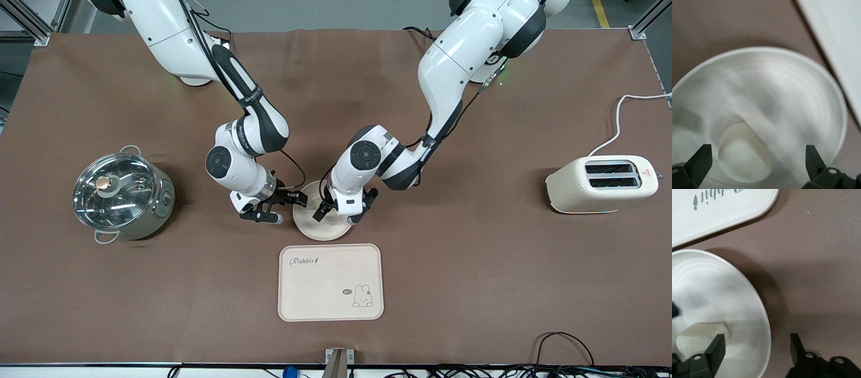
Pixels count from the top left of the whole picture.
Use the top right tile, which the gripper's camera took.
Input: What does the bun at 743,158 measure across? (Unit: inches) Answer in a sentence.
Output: The bun at 743,158 measures 2.6 inches across.
